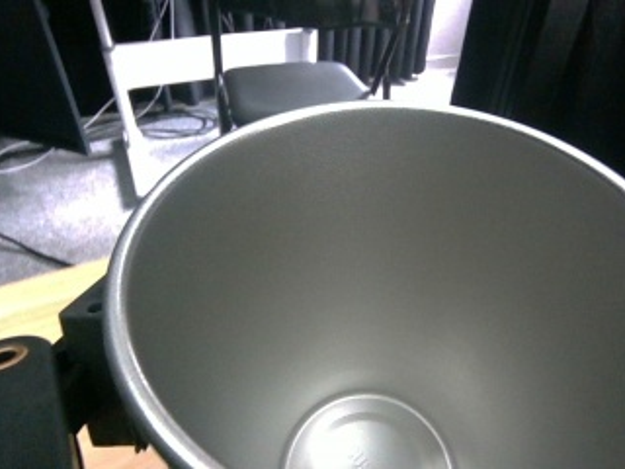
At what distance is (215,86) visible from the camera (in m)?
0.998

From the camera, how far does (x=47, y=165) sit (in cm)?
163.6

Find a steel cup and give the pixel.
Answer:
(415, 294)

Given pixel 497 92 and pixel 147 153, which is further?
pixel 147 153

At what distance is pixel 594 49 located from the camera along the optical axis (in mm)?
1187

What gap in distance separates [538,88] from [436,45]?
1249 mm

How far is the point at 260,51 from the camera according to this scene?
5.423 feet

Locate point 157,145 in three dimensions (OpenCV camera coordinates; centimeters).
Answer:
(-61.7, -35.6, 173.6)

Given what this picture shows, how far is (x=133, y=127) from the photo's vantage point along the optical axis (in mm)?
1634

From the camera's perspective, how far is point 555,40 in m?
1.204

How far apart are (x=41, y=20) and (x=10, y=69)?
258mm

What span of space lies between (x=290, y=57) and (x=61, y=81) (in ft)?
2.676

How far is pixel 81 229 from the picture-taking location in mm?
1351

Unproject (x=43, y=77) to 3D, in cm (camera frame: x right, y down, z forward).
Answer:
(-80.0, -47.0, 131.4)

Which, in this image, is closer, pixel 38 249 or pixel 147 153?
pixel 38 249

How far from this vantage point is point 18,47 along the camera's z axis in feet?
4.216

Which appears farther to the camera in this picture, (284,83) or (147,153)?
(147,153)

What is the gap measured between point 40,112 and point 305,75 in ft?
2.925
